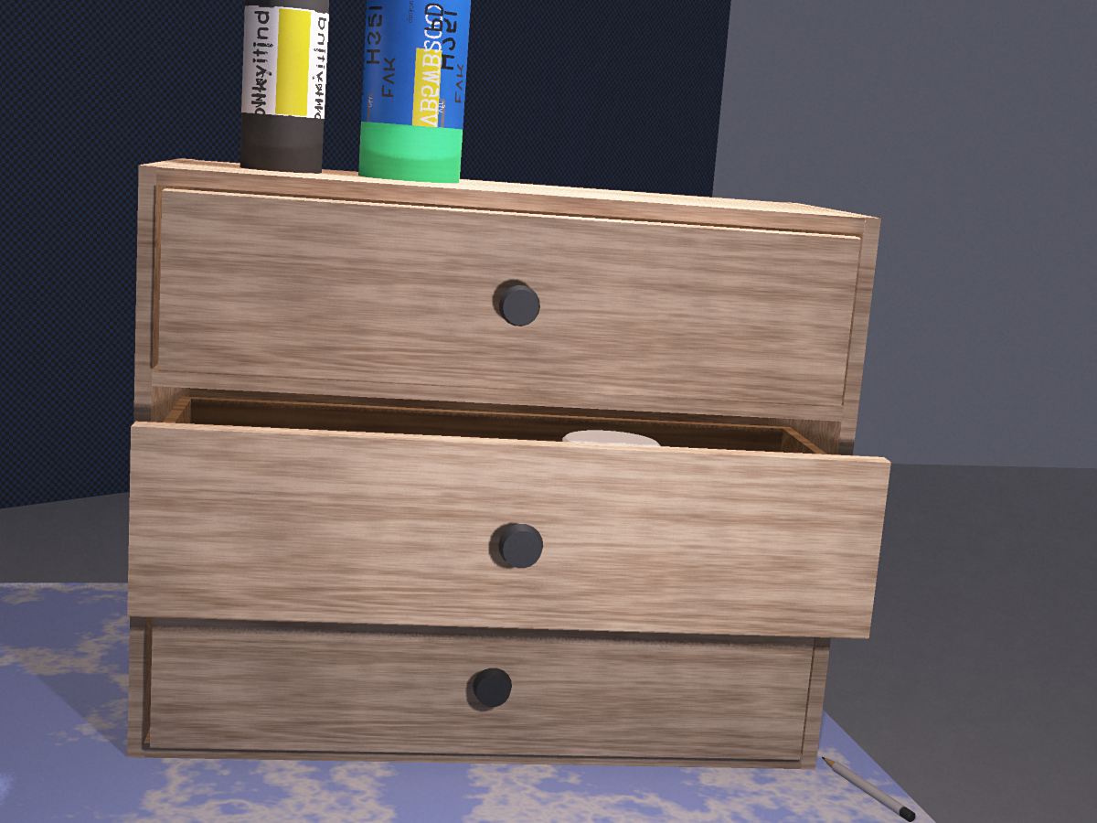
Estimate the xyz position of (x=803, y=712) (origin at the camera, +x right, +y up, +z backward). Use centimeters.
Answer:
(19.1, -22.6, -104.7)

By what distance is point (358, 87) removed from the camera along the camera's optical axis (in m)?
5.090

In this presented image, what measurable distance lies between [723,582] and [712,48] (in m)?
5.826

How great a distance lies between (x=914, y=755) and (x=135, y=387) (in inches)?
99.73

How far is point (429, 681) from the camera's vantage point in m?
1.007

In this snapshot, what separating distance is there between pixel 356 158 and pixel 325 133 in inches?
6.35

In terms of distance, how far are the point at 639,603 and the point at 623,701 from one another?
155 mm

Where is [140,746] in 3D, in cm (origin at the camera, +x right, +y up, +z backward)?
(-29.3, -24.0, -100.3)

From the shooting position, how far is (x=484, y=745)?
102.2 centimetres

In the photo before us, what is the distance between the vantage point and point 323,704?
1.001 meters

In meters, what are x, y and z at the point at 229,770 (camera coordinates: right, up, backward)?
(-0.227, -0.255, -0.996)

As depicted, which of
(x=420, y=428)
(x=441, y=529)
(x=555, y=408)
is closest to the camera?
(x=441, y=529)

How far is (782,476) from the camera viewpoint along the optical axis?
0.897 metres

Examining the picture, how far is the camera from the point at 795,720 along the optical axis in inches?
41.26

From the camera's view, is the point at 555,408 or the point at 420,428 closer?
the point at 420,428

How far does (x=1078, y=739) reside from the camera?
326.2cm

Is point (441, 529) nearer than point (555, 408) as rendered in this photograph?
Yes

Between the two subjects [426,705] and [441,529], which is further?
[426,705]

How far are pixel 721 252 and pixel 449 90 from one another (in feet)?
0.768

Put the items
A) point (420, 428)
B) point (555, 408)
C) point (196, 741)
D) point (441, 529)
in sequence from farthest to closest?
point (555, 408) → point (420, 428) → point (196, 741) → point (441, 529)

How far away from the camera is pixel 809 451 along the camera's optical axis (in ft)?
3.404

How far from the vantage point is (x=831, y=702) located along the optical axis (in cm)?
336.8

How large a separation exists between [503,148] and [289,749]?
15.785 ft
